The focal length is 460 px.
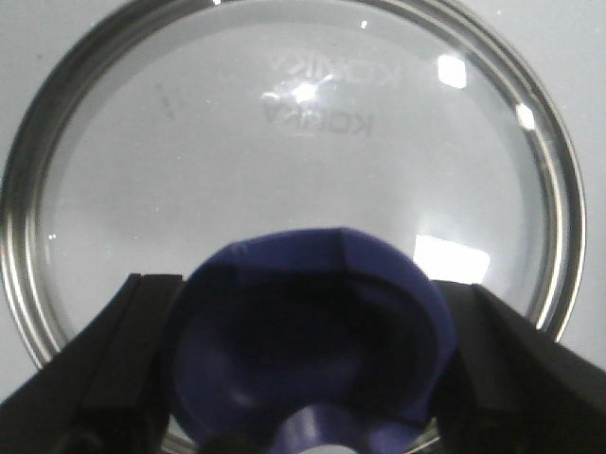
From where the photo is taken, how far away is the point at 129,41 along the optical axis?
132 millimetres

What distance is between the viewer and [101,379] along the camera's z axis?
0.076m

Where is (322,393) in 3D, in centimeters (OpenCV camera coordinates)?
(0.4, 4.0, 9.8)

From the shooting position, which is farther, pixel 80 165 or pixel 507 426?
pixel 80 165

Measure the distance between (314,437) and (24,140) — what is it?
0.114m

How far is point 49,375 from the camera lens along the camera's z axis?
0.075m

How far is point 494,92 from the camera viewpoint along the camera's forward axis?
0.141m

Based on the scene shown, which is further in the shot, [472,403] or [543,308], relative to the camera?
[543,308]

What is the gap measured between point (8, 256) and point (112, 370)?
0.091 m

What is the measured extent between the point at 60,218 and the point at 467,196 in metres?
0.130

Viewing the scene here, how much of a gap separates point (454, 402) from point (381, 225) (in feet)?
0.238

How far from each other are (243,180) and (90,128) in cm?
4.8

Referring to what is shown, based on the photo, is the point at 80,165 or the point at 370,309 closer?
the point at 370,309

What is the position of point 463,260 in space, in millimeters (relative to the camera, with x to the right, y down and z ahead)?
(53, 18, 156)

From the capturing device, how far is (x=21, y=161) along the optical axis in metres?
0.137

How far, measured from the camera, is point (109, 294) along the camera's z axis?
155 mm

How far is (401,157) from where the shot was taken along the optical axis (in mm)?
146

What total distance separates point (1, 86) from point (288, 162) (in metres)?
0.087

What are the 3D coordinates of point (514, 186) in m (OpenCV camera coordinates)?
(0.067, -0.006, 0.150)

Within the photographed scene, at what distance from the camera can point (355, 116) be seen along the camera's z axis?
0.142 metres

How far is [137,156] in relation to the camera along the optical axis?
144mm
